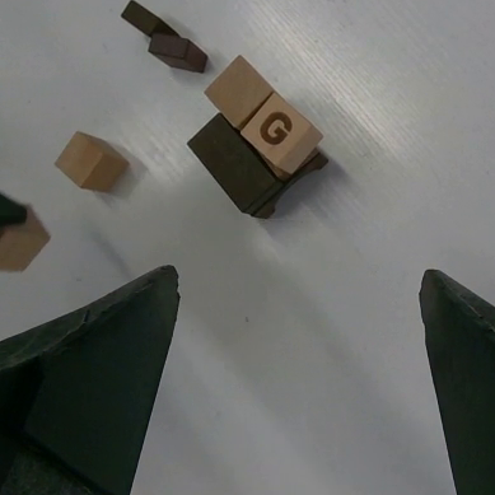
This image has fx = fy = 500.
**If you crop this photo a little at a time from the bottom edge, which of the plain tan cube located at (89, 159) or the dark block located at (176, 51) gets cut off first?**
the plain tan cube

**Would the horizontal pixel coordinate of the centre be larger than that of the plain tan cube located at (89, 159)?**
yes

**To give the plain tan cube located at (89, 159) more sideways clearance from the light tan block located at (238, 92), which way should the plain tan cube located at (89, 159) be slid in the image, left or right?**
left

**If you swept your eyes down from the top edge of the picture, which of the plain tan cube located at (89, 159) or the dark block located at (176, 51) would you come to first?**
the dark block

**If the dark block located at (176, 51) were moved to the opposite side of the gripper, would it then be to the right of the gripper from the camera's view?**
yes

